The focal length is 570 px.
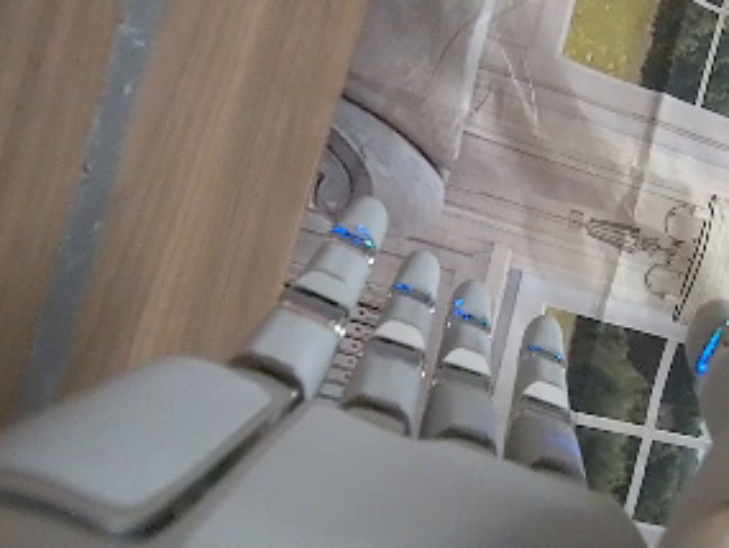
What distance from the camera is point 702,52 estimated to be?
0.432 m

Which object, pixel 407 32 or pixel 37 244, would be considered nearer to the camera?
pixel 37 244

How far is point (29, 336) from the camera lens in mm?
227

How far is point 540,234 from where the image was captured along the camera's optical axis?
1.579 feet

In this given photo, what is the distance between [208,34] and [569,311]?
13.38 inches

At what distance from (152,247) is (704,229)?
1.340ft

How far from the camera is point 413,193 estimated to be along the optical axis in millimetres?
493

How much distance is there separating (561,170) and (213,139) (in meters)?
0.286

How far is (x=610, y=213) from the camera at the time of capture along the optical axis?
18.18 inches

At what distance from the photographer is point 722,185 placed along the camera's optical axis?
0.434 m

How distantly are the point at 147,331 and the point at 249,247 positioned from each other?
0.101m

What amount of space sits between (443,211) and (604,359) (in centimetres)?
19.0

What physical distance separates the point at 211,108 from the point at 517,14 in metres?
0.286

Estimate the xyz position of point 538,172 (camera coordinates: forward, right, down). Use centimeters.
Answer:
(47.5, 14.9, -8.1)

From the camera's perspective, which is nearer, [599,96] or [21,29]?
[21,29]

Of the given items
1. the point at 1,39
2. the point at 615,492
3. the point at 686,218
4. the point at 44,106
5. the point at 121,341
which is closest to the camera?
the point at 1,39

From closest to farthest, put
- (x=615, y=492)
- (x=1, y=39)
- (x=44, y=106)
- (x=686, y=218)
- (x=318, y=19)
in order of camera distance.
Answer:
(x=1, y=39) < (x=44, y=106) < (x=318, y=19) < (x=686, y=218) < (x=615, y=492)

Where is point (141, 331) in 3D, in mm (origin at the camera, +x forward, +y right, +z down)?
(296, -94, 25)

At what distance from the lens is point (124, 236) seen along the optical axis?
26.0 cm

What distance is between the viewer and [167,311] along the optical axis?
314 millimetres

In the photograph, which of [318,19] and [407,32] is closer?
[318,19]

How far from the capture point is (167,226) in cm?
29.0

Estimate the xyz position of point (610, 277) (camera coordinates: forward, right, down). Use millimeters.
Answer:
(470, 216, 2)
